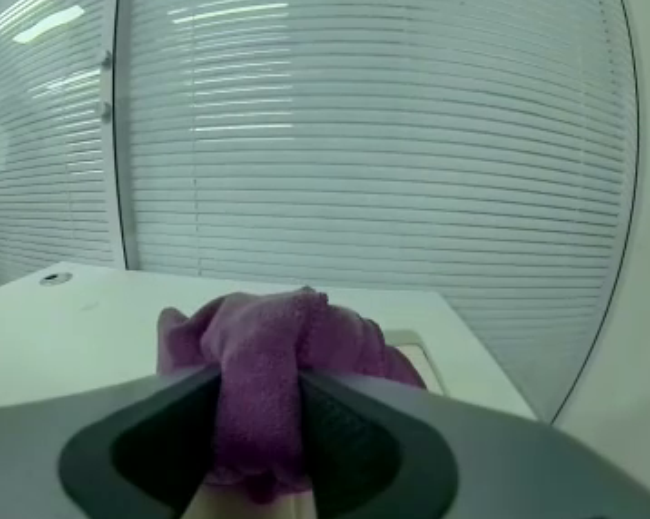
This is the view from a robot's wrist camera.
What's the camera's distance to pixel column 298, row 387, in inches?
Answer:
I'd say 4.1in.
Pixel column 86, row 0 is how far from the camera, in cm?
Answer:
28.6cm, roughly.
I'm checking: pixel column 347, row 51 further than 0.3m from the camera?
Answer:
yes
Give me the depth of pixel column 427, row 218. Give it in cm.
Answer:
Looks like 49.4cm.
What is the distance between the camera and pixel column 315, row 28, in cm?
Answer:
It's 37.5cm away.
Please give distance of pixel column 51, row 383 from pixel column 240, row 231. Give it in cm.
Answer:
About 38.4cm.
